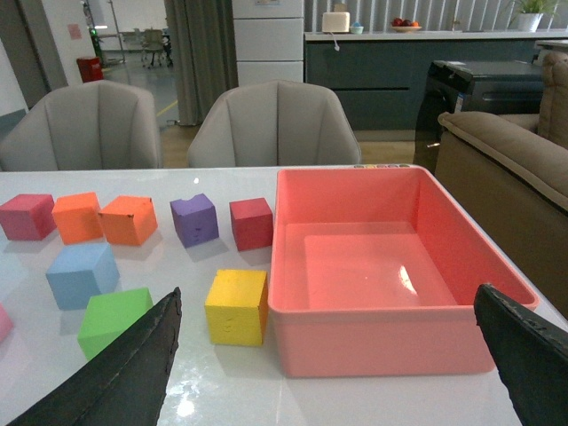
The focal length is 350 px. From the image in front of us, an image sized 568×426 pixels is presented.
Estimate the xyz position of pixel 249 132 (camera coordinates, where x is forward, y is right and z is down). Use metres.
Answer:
(1.029, -0.101, -0.246)

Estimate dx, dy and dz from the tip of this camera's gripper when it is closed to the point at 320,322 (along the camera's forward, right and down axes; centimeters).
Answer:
(21.3, 2.4, 7.1)

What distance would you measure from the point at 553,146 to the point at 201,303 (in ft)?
3.931

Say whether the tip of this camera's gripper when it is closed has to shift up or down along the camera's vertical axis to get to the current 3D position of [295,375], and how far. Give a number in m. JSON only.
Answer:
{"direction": "down", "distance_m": 0.140}

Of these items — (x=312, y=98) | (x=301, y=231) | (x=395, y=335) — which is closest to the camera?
(x=395, y=335)

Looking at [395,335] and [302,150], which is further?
[302,150]

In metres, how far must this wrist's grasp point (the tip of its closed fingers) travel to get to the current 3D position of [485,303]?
0.047

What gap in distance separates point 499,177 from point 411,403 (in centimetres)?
113.4

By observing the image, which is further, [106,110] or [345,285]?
[106,110]

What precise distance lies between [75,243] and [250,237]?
0.995 feet

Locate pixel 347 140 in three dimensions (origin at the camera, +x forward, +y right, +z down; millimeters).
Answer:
(938, 167, -203)

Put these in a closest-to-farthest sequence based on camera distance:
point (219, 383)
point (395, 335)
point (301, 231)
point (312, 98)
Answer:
point (395, 335), point (219, 383), point (301, 231), point (312, 98)

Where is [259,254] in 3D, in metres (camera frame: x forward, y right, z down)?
(0.559, -0.039, 0.058)

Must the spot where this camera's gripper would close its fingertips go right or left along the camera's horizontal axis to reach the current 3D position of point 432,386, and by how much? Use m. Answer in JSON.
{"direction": "right", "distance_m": 0.143}

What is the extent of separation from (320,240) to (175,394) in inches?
12.53

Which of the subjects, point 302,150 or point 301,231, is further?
point 302,150

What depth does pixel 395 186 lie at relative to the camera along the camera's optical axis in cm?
60.0

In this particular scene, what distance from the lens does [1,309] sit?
16.41 inches

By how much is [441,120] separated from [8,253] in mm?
1681

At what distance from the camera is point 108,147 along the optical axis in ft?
3.527

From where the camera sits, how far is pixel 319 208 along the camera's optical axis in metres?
0.618

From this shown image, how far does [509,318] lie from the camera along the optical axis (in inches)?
3.31

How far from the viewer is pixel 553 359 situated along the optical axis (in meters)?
0.073

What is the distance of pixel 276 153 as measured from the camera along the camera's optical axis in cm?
106.0

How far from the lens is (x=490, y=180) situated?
1.285 m

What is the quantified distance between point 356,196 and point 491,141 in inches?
38.24

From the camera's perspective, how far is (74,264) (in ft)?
1.436
